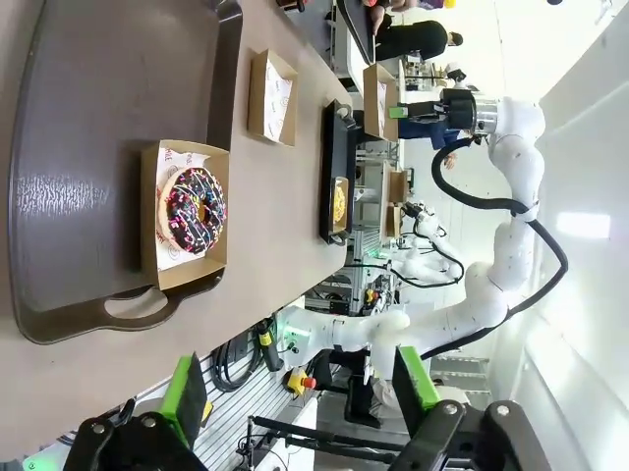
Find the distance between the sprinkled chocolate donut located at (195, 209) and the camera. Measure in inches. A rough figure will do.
14 inches

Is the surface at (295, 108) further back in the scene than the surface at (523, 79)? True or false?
false

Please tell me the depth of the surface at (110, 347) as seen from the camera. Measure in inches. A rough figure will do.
12 inches

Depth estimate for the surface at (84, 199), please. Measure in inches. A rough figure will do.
10 inches

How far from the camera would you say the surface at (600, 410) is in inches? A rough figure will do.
62 inches

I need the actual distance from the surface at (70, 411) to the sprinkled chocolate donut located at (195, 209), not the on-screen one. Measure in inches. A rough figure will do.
9 inches

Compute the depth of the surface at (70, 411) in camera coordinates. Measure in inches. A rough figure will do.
10 inches

